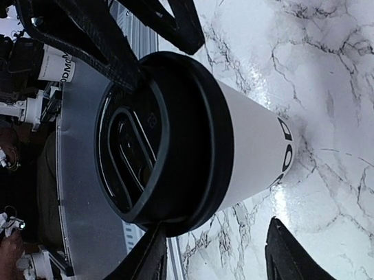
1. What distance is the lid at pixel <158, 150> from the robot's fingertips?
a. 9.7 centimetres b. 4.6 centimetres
b.
